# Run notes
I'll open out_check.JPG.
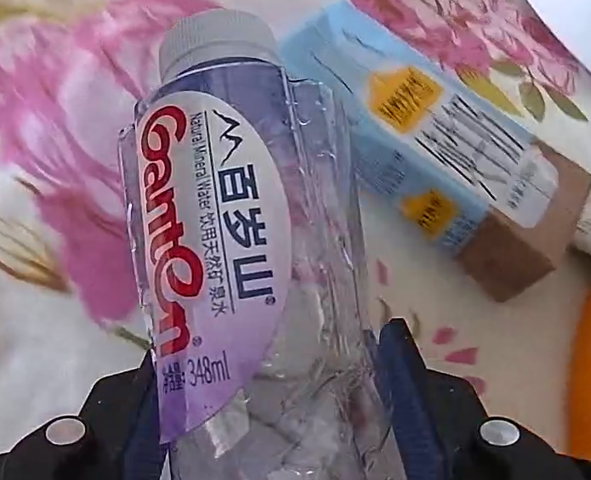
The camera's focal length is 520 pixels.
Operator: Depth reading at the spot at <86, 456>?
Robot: The spot at <86, 456> sits 7.4 cm from the camera.
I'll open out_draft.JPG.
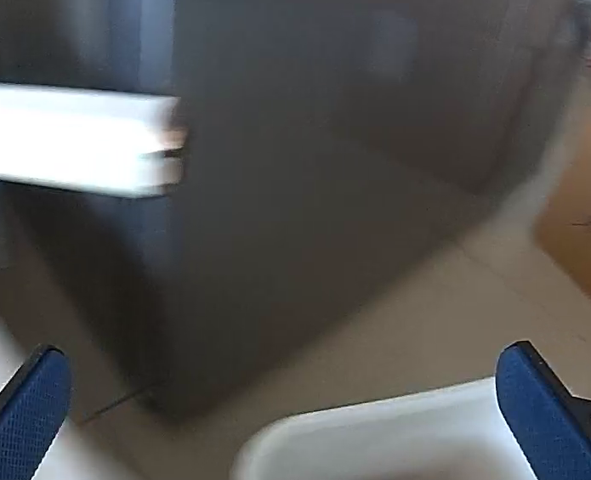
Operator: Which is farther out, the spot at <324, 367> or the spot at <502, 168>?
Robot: From the camera's viewpoint, the farther of the spot at <324, 367> and the spot at <502, 168> is the spot at <502, 168>.
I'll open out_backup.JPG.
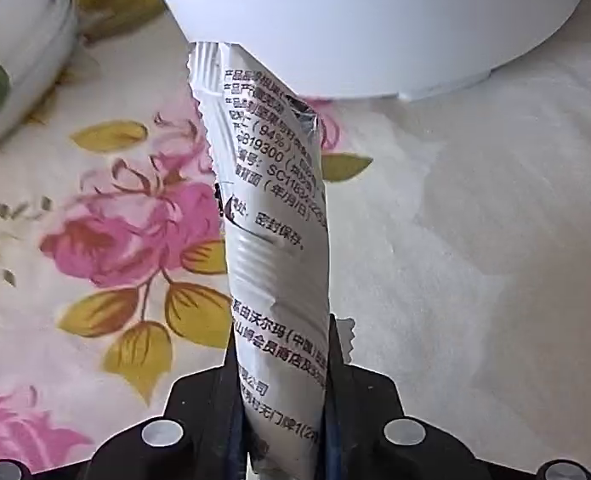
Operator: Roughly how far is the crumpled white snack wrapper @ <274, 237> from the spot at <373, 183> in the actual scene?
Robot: The crumpled white snack wrapper @ <274, 237> and the spot at <373, 183> are 12.4 cm apart.
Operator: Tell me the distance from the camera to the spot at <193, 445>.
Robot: Looking through the camera, the spot at <193, 445> is about 8.0 cm away.
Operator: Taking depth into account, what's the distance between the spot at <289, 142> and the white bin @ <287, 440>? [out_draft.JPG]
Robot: The distance of the spot at <289, 142> from the white bin @ <287, 440> is about 19.0 cm.
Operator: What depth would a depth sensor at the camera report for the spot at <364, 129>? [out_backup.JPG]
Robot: Along the camera's viewing axis, the spot at <364, 129> is 22.1 cm out.
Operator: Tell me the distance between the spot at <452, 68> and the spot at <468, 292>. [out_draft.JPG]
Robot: In the real scene, the spot at <452, 68> and the spot at <468, 292> are separated by 39.7 cm, point to point.
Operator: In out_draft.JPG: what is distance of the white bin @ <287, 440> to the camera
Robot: From where the picture was taken, the white bin @ <287, 440> is about 27.0 cm away.
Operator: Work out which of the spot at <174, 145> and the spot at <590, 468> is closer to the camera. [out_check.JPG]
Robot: Checking the spot at <174, 145> against the spot at <590, 468>, the one with less depth is the spot at <590, 468>.
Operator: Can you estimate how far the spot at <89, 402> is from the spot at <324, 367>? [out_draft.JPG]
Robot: The Euclidean distance from the spot at <324, 367> to the spot at <89, 402> measures 27.7 cm.
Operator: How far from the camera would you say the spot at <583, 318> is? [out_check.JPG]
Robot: From the look of it, the spot at <583, 318> is 17.9 cm from the camera.
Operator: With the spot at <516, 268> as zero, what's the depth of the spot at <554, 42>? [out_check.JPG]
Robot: Compared with the spot at <516, 268>, the spot at <554, 42> is farther from the lens by 11.3 cm.
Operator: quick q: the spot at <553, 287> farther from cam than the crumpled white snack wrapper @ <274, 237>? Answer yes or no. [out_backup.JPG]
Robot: Yes
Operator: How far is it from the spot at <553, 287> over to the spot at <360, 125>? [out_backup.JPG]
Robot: The vector from the spot at <553, 287> to the spot at <360, 125> has a length of 10.9 cm.
